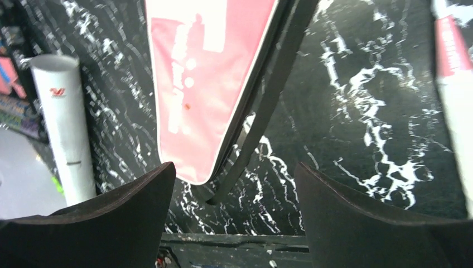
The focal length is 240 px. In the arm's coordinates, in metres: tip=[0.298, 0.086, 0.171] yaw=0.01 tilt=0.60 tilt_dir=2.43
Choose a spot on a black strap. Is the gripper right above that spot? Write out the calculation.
Black strap: at (276, 84)
Spot straight below the gripper: (299, 96)
Offset right in the image ≈ -0.027 m
Offset up in the image ≈ 0.011 m
Image right, in the arm's axes = (cos(yaw), sin(yaw)) = (cos(0.01), sin(0.01)) = (1.000, 0.010)
Image up, in the arm's axes = (-sin(yaw), cos(yaw)) = (-0.010, 1.000)
Move = offset right · image right + offset up · image up = -0.027 · (1.000, 0.010) + 0.011 · (-0.010, 1.000) = (-0.027, 0.011) m
Goal = tip + move = (0.298, 0.086) + (-0.027, 0.011) = (0.271, 0.097) m
Length of the move = √((-0.027)² + 0.011²) = 0.029 m
Lined up (within 0.02 m)? 0.029 ≥ 0.02, so no
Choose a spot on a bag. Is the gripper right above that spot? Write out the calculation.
Bag: at (212, 36)
Spot straight below the gripper: (299, 96)
Offset right in the image ≈ -0.102 m
Offset up in the image ≈ 0.060 m
Image right, in the arm's axes = (cos(yaw), sin(yaw)) = (cos(0.01), sin(0.01)) = (1.000, 0.010)
Image up, in the arm's axes = (-sin(yaw), cos(yaw)) = (-0.010, 1.000)
Move = offset right · image right + offset up · image up = -0.102 · (1.000, 0.010) + 0.060 · (-0.010, 1.000) = (-0.103, 0.059) m
Goal = tip + move = (0.298, 0.086) + (-0.103, 0.059) = (0.195, 0.145) m
Length of the move = √((-0.103)² + 0.059²) = 0.119 m
Lined up (within 0.02 m)? 0.119 ≥ 0.02, so no
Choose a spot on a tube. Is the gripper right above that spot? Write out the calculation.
Tube: at (54, 68)
Spot straight below the gripper: (299, 96)
Offset right in the image ≈ -0.390 m
Offset up in the image ≈ 0.004 m
Image right, in the arm's axes = (cos(yaw), sin(yaw)) = (cos(0.01), sin(0.01)) = (1.000, 0.010)
Image up, in the arm's axes = (-sin(yaw), cos(yaw)) = (-0.010, 1.000)
Move = offset right · image right + offset up · image up = -0.390 · (1.000, 0.010) + 0.004 · (-0.010, 1.000) = (-0.390, 0.000) m
Goal = tip + move = (0.298, 0.086) + (-0.390, 0.000) = (-0.092, 0.086) m
Length of the move = √((-0.390)² + 0.000²) = 0.390 m
Lined up (within 0.02 m)? 0.390 ≥ 0.02, so no
